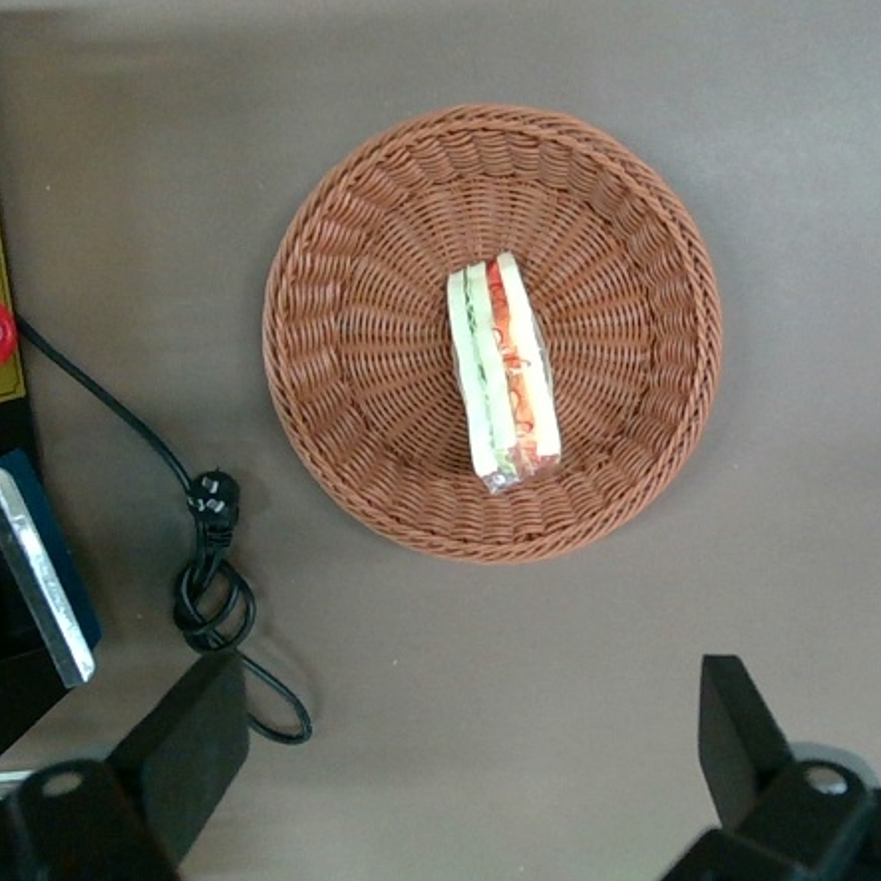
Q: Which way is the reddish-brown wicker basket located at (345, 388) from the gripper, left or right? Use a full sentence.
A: In this image, the reddish-brown wicker basket located at (345, 388) sits on the gripper's left.
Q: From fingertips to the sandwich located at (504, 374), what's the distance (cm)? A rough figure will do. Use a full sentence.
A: The separation between the fingertips and the sandwich located at (504, 374) measures 30cm.
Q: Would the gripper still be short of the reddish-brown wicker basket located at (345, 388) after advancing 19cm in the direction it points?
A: Yes
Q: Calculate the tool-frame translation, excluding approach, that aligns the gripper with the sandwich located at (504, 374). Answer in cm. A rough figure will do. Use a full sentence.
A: To line the gripper up with the sandwich located at (504, 374) in its own frame, it should move 1cm left and 3cm up.
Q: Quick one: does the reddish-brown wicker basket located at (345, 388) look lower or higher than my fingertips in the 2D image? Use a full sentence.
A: The reddish-brown wicker basket located at (345, 388) is higher in the 2D image.
